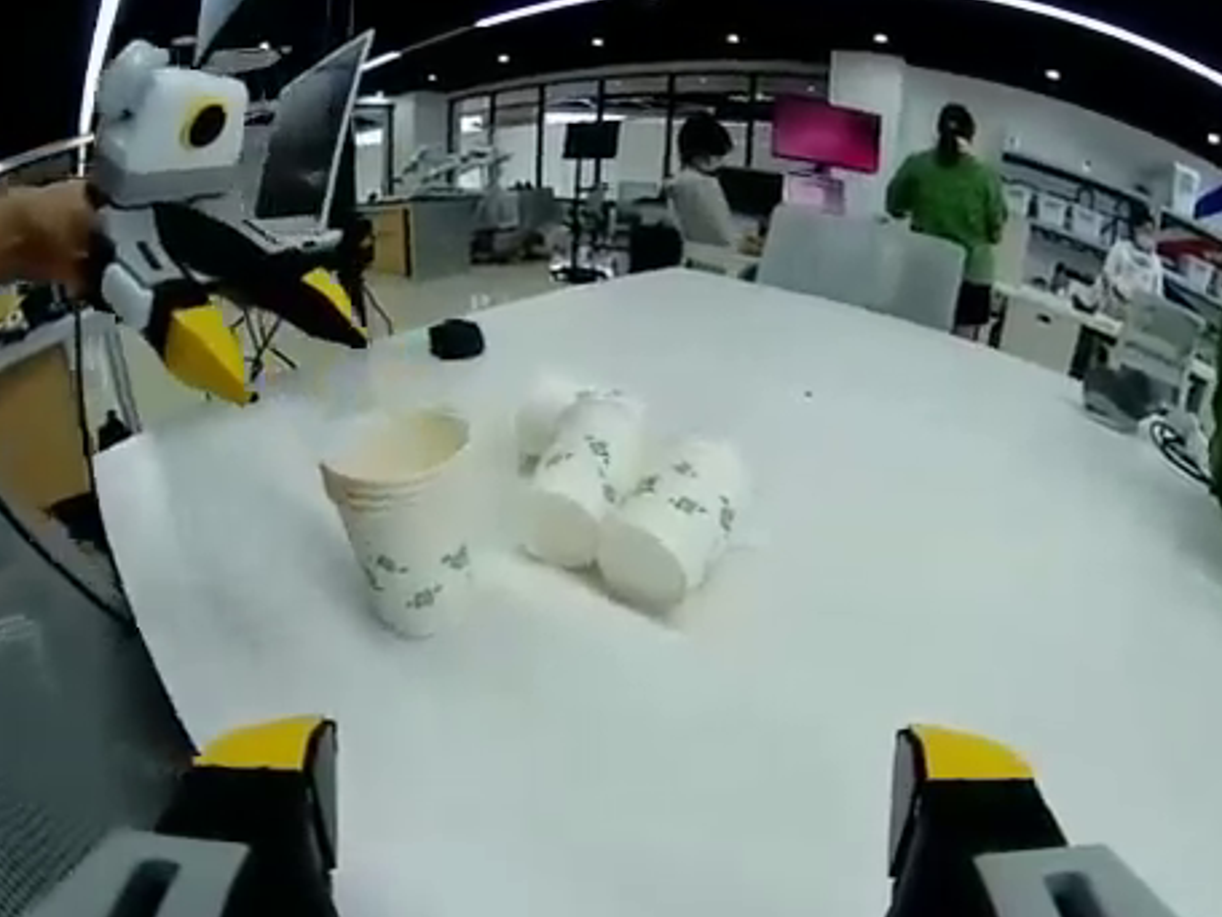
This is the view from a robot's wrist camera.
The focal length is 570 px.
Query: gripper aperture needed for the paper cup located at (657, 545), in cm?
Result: roughly 5 centimeters
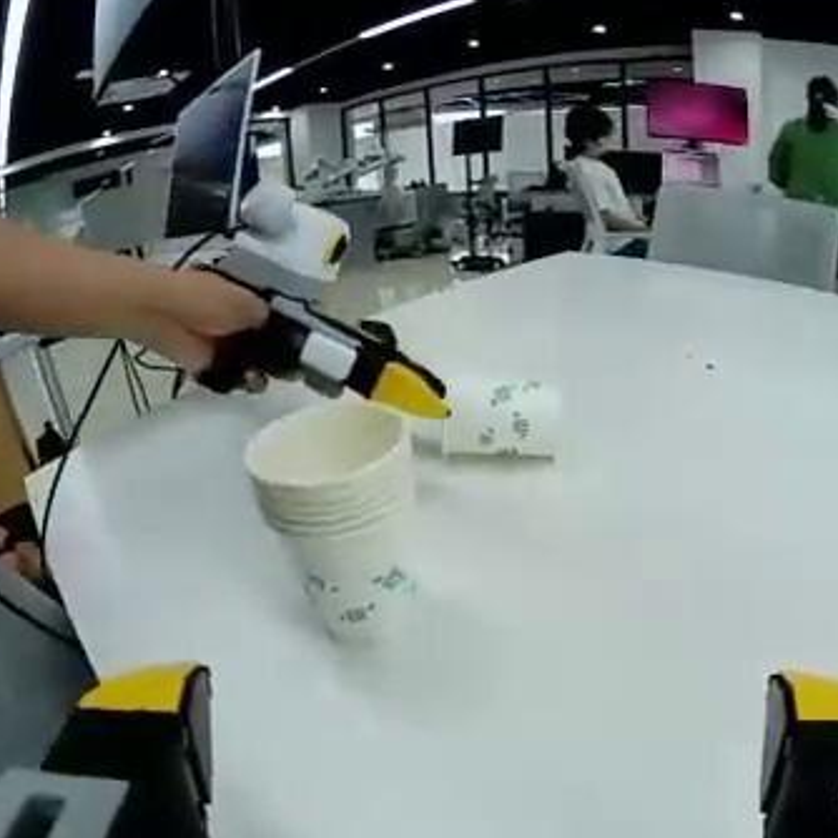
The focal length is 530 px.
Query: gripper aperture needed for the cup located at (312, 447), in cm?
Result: roughly 6 centimeters
